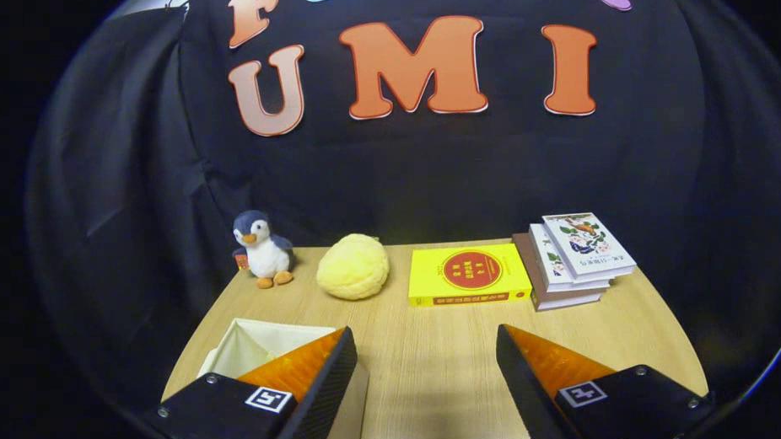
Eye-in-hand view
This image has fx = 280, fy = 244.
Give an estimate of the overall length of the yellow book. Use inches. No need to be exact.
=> roughly 11 in
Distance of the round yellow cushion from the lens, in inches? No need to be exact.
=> roughly 23 in
